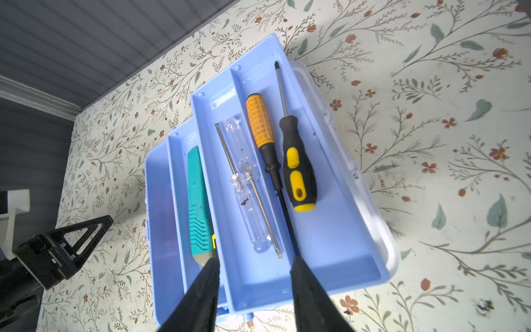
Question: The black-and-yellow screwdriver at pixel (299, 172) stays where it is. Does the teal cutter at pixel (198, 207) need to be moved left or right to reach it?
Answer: Right

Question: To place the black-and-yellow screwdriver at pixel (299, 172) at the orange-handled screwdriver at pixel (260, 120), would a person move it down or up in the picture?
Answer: Up

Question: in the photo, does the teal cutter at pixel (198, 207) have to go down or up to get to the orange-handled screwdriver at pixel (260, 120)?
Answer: Up

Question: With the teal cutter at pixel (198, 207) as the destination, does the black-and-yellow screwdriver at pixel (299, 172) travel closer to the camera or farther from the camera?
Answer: Farther

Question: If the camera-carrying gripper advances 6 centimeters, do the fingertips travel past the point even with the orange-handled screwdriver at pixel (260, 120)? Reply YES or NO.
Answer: NO

